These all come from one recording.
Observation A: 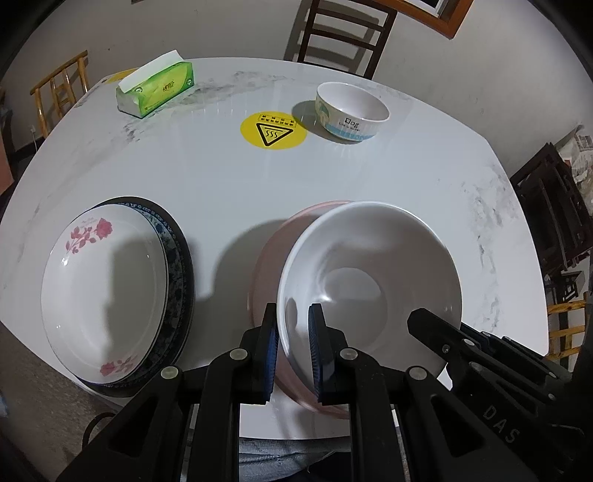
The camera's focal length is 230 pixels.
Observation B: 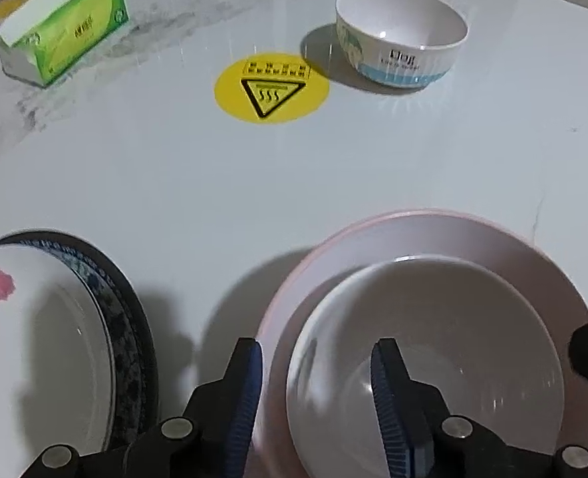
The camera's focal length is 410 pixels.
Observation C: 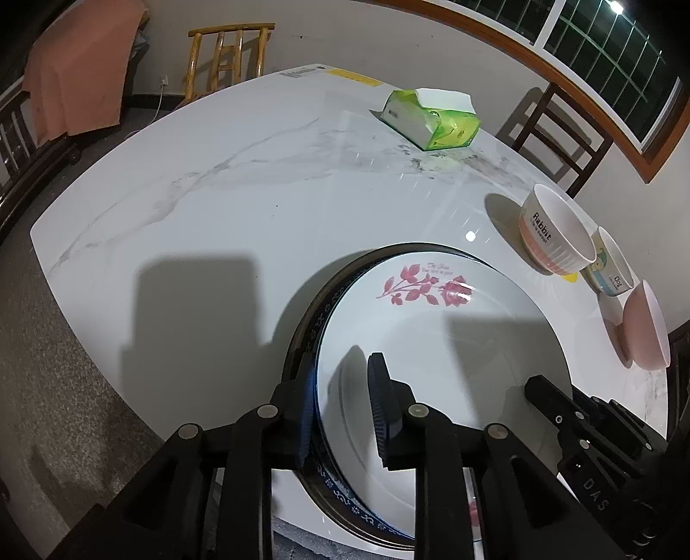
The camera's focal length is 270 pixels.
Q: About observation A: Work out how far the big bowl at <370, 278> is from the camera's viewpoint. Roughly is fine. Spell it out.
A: Seventeen centimetres.
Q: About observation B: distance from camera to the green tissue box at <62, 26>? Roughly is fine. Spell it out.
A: Thirty-three centimetres.
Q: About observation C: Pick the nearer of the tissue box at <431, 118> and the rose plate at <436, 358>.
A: The rose plate.
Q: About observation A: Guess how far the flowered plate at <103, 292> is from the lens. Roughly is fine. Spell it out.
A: Seventeen centimetres.
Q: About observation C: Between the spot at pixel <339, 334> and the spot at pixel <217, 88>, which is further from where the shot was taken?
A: The spot at pixel <217, 88>.
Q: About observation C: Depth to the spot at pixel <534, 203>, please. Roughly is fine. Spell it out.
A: Twenty-one centimetres.
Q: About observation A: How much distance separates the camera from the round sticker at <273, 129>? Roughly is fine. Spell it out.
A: Thirty centimetres.
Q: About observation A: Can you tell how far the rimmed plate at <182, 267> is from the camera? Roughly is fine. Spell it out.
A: Eighteen centimetres.
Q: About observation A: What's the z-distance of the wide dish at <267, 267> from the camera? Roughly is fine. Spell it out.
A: Seventeen centimetres.
